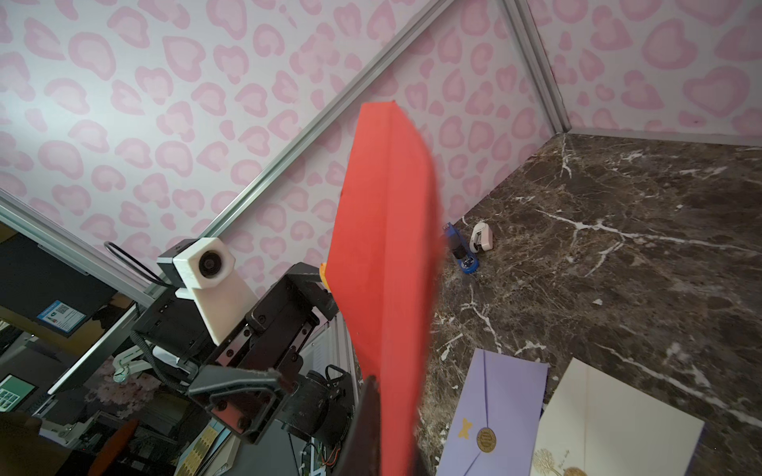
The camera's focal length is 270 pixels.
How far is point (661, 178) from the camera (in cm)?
41.4
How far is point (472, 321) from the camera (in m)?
0.478
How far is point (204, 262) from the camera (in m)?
0.199
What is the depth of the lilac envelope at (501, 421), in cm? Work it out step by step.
Real size: about 10.6 cm
Edges: (455, 411), (537, 430)
Apparent size = sqrt((537 - 455)^2 + (430 - 411)^2) = 84 px
Depth = focal length * real size / apparent size = 270 * 10.6 / 84 = 34.1 cm
